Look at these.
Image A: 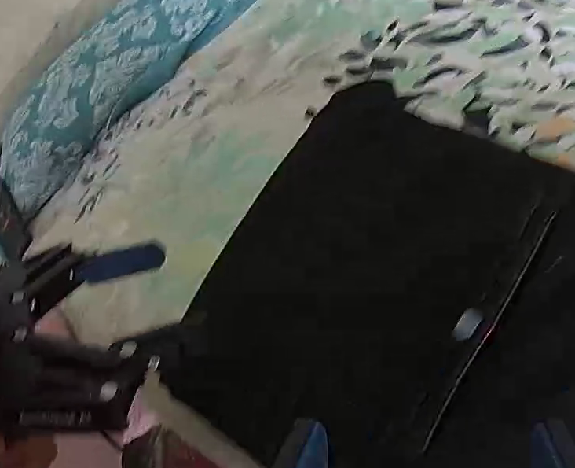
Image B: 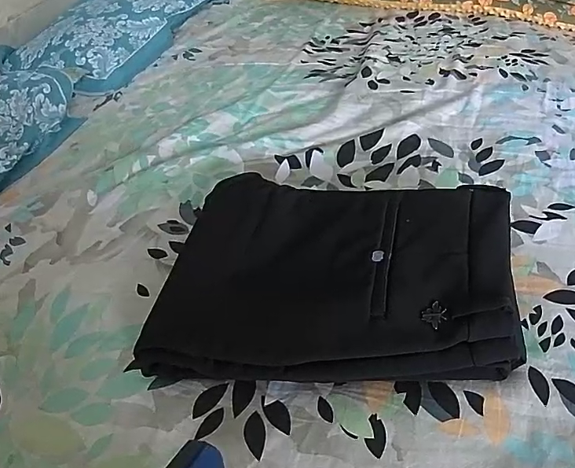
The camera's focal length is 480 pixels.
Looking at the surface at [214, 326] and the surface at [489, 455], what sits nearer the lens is the surface at [489, 455].
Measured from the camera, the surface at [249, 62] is 90 cm away.
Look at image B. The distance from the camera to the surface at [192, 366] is 35 cm.
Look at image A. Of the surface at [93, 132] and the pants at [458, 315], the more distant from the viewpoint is the surface at [93, 132].
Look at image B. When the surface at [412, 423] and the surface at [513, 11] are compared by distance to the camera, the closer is the surface at [412, 423].
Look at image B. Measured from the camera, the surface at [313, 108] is 71 cm away.
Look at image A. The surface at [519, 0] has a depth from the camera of 41 cm.
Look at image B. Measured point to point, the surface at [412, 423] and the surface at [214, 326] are 16 cm apart.
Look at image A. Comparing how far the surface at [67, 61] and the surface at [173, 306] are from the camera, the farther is the surface at [67, 61].
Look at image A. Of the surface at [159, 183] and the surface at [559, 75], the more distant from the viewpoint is the surface at [159, 183].
